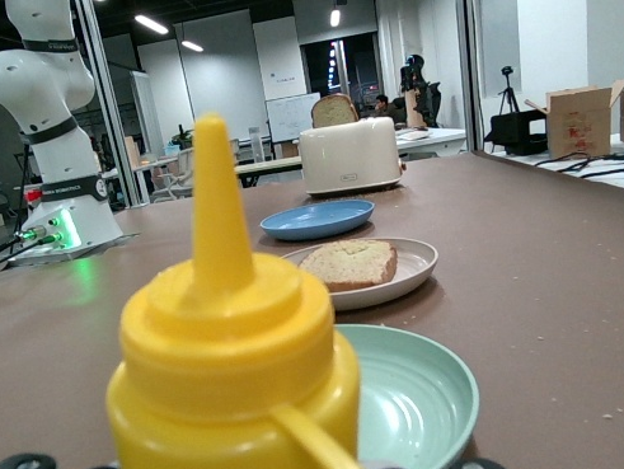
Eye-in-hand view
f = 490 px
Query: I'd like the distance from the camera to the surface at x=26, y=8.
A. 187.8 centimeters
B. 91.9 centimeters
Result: B.
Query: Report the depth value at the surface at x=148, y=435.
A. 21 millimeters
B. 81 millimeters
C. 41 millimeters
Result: B.
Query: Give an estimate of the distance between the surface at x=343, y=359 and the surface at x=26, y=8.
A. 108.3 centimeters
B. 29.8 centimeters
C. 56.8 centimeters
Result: A.
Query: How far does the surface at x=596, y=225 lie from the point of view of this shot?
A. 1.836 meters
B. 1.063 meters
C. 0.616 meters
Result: C.
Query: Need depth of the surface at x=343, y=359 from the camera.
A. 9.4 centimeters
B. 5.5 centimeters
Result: A.
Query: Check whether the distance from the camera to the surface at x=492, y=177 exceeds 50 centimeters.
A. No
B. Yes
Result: B.
